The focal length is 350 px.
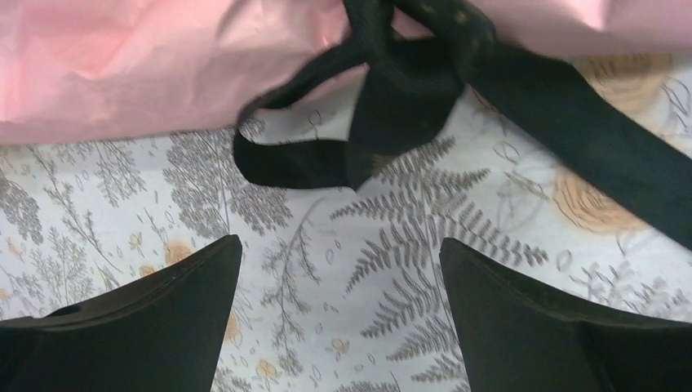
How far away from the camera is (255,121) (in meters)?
0.18

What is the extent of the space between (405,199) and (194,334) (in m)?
0.10

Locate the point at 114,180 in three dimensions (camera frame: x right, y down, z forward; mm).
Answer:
(-155, -13, 232)

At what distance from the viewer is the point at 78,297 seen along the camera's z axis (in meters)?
0.30

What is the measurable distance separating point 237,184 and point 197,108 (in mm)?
63

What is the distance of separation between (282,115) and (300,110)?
1.0cm

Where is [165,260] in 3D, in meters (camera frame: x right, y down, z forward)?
(-0.125, 0.041, 0.240)

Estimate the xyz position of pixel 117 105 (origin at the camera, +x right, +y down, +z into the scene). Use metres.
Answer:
(-0.091, -0.037, 0.138)

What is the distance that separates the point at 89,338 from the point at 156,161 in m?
0.17

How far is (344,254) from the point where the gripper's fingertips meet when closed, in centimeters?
3.8

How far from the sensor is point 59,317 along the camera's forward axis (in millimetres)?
67

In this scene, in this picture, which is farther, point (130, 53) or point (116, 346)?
point (130, 53)

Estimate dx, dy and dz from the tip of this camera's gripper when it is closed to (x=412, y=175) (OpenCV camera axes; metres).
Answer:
(0.031, -0.030, 0.009)

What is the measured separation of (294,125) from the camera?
17.1cm

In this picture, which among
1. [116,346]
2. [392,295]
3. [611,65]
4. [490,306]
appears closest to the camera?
[116,346]

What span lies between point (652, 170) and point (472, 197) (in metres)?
0.06

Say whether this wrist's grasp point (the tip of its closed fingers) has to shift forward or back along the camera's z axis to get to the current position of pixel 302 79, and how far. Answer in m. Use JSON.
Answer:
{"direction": "back", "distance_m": 0.037}

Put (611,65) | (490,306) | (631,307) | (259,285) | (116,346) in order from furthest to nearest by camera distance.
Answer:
(259,285), (631,307), (611,65), (490,306), (116,346)

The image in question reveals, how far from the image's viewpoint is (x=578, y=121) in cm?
12.6

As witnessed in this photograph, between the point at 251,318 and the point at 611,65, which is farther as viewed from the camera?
the point at 251,318

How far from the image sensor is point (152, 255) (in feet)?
0.80

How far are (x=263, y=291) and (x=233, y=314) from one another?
35 millimetres

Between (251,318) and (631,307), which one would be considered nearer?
(631,307)

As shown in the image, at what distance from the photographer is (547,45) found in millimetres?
84

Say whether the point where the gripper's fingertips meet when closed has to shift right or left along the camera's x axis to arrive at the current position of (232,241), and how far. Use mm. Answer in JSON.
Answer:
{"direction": "left", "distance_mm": 44}

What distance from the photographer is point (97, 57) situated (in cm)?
12.6

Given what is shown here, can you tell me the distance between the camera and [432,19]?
0.08m
